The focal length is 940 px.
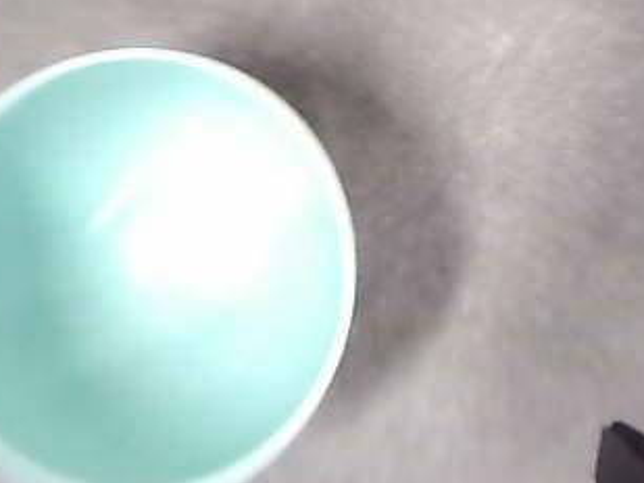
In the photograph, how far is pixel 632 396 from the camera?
0.27m

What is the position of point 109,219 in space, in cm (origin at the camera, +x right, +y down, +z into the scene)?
(-6.7, -0.7, 29.2)

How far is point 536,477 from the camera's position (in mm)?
269

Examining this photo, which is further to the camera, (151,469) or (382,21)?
(382,21)

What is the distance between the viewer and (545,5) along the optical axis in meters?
0.28

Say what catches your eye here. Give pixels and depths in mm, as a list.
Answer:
- teal bowl (134, 280): 290 mm

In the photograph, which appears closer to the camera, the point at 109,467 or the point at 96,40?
the point at 109,467

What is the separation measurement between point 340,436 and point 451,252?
63mm

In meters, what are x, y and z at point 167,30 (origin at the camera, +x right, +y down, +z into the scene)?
(-0.050, -0.069, 0.301)

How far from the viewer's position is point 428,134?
28.3 cm

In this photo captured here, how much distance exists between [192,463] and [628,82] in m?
0.16

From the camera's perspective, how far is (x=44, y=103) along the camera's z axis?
0.849 feet

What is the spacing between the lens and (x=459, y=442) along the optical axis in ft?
0.90

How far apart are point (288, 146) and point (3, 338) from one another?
100mm

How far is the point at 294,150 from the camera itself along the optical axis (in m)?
0.25

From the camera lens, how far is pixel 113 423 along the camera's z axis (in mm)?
263

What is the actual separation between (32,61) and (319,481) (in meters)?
0.17
